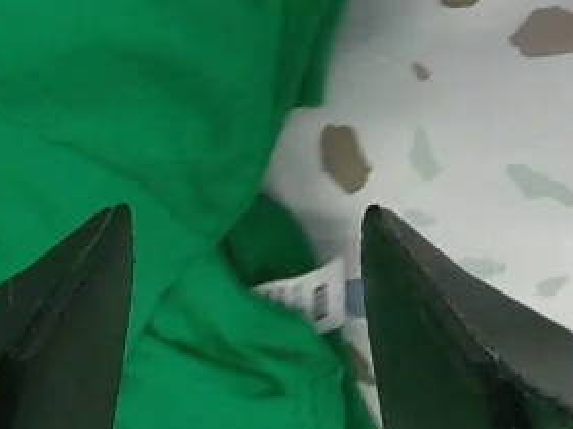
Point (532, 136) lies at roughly 0.192 m from the camera.
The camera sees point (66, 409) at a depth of 0.098 m.
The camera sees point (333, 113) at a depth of 0.203 m.
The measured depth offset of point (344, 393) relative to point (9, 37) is 0.049 m.
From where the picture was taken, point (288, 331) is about 0.229 m away.
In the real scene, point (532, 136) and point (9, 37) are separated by 0.136 m, point to point.
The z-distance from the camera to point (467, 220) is 0.210 m.
